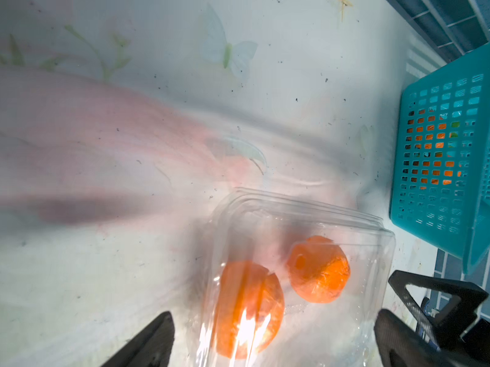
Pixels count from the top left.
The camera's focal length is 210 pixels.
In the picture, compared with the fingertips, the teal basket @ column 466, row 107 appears higher.
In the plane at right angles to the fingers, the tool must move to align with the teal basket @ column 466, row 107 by 22.1 cm right and 6.7 cm up.
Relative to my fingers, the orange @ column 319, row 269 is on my right.
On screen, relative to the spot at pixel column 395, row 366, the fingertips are higher.
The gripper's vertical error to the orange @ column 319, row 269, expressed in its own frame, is 5.4 cm down.
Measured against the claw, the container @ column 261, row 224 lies left.
